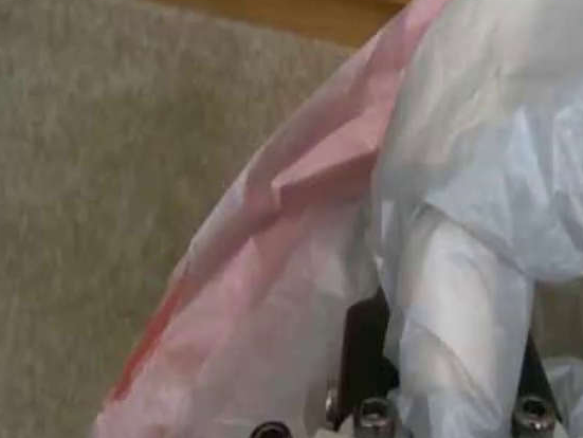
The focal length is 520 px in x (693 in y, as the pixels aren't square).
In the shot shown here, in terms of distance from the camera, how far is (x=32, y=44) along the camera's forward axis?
42.7 cm

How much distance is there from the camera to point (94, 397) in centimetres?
34.4

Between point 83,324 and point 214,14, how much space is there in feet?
0.68

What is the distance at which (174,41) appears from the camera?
433 mm

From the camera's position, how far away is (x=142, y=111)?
1.347 ft

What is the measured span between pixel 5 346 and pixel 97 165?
10.7 cm

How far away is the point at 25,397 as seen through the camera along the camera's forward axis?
34.3 centimetres

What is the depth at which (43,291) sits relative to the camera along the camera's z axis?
36.5 cm

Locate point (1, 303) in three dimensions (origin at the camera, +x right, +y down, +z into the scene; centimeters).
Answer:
(-18.3, 4.2, 36.2)

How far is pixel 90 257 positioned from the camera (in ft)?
1.22

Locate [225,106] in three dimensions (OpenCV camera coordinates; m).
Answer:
(-0.048, -0.063, 0.415)

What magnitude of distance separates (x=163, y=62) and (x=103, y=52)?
0.04 m

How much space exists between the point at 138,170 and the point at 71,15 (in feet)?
0.38

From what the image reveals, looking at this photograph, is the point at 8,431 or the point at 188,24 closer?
the point at 8,431

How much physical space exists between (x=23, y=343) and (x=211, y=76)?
0.626 feet

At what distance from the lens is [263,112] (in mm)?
414

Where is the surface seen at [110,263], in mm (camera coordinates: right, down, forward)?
(-120, 24, 372)

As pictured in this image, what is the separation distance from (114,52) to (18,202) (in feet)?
0.36

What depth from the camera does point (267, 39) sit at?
437mm
